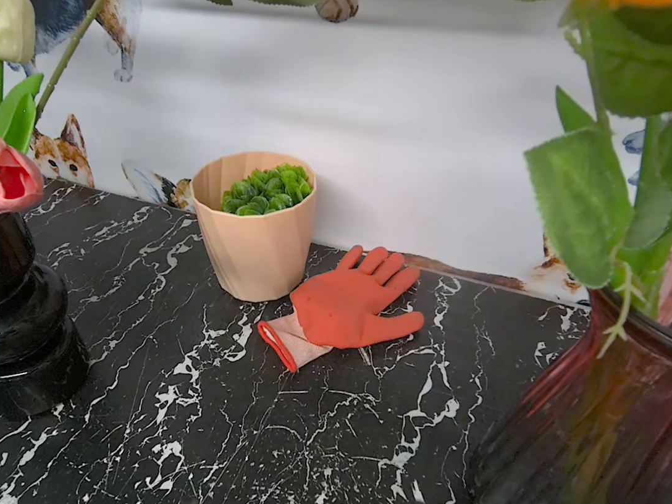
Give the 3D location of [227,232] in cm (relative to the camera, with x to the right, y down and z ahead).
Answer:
(-10.9, -1.7, 40.6)

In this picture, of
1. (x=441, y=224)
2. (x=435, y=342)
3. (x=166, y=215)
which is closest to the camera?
(x=435, y=342)

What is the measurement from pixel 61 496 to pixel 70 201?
455mm

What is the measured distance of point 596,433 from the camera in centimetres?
22.6

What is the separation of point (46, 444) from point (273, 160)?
0.355 meters

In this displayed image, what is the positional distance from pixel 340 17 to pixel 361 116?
98 millimetres

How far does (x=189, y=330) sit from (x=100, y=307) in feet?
0.375

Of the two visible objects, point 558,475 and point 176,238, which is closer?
point 558,475

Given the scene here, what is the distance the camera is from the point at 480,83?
0.453m

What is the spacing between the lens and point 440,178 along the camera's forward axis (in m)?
0.515

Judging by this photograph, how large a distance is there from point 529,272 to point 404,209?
170 millimetres

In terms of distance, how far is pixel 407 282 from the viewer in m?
0.496

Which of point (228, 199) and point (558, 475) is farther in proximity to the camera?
point (228, 199)

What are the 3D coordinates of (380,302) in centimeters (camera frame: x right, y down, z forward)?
(4.8, 5.4, 46.8)

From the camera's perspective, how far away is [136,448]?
33.4 cm

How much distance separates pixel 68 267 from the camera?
1.650ft

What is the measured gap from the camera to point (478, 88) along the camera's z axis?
45.5 centimetres

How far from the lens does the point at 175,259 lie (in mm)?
526

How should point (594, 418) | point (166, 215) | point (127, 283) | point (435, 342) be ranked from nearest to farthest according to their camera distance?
point (594, 418) → point (435, 342) → point (127, 283) → point (166, 215)

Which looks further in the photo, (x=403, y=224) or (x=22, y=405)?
(x=403, y=224)

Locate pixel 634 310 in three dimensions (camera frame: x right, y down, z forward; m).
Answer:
(0.123, 0.023, 0.182)

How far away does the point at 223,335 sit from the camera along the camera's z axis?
0.434 meters

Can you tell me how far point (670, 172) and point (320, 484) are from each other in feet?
0.959
